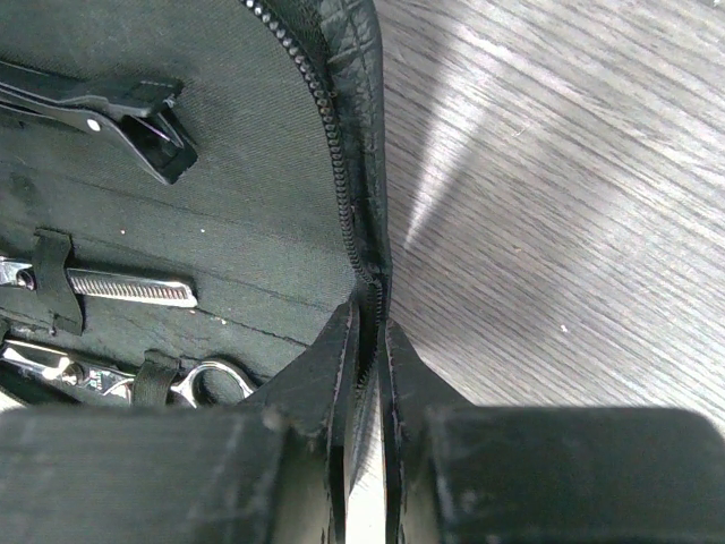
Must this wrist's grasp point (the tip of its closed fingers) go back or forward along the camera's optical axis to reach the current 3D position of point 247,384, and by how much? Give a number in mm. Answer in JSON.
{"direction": "forward", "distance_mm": 25}

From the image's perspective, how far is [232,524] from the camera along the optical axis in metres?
0.031

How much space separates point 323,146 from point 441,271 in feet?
0.157

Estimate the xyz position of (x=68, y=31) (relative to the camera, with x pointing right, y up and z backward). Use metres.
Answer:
(-0.088, 0.072, -0.149)

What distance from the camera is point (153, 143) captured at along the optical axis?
14.4 cm

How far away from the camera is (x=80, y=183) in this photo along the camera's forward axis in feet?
0.563

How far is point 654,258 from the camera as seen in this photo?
0.118 m

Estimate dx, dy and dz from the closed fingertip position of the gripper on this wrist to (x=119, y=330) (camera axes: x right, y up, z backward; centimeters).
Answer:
(-9.6, -0.5, -4.1)

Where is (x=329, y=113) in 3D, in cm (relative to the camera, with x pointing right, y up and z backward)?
(-0.8, 4.0, -12.4)

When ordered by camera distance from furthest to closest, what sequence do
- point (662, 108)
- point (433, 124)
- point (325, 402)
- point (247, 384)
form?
point (247, 384) > point (433, 124) > point (662, 108) > point (325, 402)

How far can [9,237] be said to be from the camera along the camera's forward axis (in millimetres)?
196

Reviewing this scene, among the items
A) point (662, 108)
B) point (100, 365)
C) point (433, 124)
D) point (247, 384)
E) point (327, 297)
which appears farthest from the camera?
point (100, 365)

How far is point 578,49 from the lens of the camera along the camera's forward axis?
4.33 inches

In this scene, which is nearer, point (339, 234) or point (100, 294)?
point (339, 234)

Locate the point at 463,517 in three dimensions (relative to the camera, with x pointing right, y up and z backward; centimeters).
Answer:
(0.6, -1.5, -3.0)

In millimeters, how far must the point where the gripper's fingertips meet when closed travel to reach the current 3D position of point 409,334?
12

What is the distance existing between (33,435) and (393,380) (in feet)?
0.217

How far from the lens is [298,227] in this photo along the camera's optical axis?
148mm

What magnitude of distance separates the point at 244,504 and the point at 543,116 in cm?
11.2

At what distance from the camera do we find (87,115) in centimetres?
14.0

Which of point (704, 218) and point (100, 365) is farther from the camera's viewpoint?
point (100, 365)

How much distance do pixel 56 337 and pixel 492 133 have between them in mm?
191

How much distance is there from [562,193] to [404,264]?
0.047 meters

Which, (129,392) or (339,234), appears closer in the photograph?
(339,234)

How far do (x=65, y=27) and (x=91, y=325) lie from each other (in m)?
0.107

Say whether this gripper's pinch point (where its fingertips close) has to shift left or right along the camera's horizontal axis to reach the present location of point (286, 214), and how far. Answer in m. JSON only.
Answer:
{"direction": "left", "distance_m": 0.025}

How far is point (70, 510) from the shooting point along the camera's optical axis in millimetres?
31
